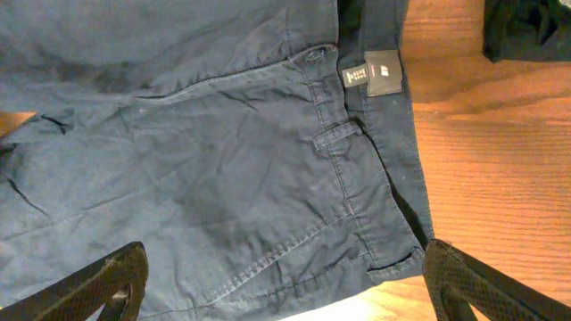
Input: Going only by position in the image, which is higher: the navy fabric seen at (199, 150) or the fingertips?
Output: the navy fabric seen at (199, 150)
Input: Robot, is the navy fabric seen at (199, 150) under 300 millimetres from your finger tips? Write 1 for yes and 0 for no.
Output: 1
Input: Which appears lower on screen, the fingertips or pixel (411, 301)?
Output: pixel (411, 301)
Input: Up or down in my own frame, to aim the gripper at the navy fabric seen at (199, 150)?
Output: down
